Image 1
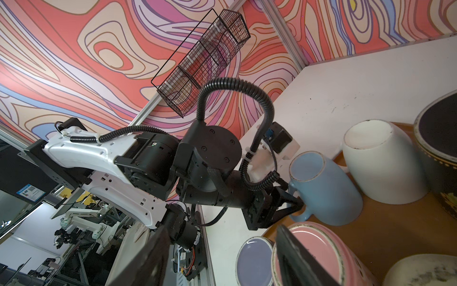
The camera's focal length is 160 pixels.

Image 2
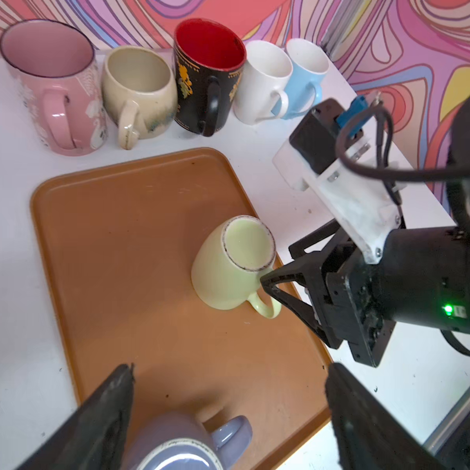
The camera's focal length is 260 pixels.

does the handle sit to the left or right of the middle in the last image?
left
